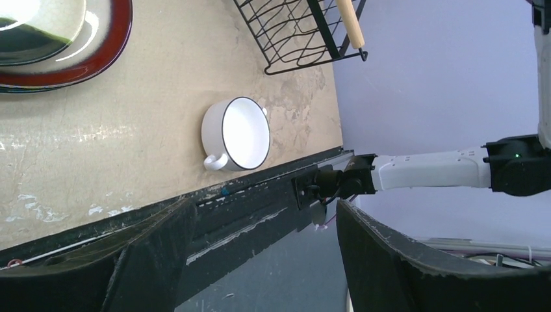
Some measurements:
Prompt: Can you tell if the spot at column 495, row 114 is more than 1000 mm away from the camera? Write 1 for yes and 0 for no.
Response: 0

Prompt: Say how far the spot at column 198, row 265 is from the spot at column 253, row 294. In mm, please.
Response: 132 mm

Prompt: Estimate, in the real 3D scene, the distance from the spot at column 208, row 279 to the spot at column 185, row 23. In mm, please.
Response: 359 mm

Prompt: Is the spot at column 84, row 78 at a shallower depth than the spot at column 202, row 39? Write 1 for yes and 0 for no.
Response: 1

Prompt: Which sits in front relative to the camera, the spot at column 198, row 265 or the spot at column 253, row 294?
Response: the spot at column 198, row 265

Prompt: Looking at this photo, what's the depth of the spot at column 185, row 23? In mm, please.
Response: 395 mm

